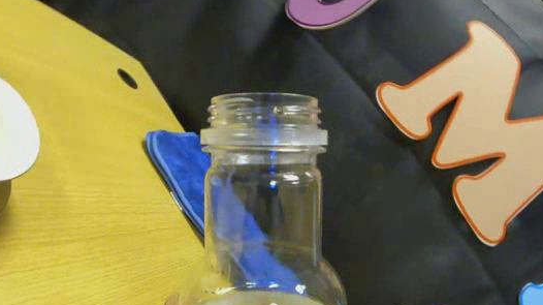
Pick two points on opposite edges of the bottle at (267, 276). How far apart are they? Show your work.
True size: about 4.8 cm
Opposite edges: (185, 287), (331, 269)
Size in the image = sqrt((331 - 185)^2 + (287 - 269)^2) = 147 px
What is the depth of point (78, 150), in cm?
32.9
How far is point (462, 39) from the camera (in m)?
0.496
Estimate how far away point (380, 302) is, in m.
0.522
